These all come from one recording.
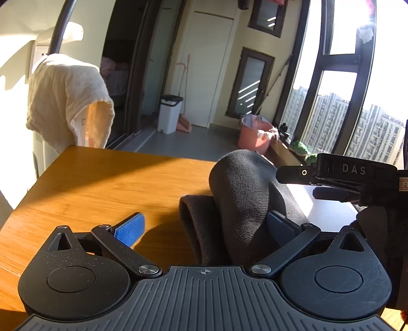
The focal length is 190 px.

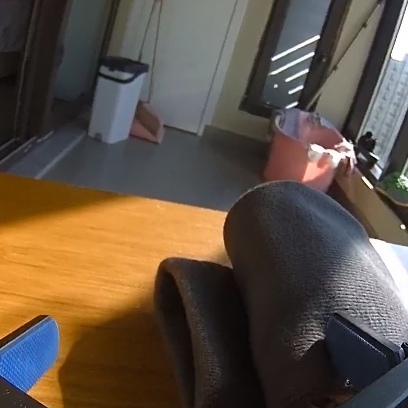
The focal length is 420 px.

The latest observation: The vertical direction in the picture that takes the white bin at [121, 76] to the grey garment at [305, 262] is down.
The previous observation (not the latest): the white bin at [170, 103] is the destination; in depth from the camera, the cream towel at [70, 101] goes farther
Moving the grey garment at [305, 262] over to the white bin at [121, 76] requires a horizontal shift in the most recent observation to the left.
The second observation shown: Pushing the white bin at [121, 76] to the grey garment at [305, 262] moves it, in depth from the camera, closer
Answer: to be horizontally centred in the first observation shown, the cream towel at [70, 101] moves right.
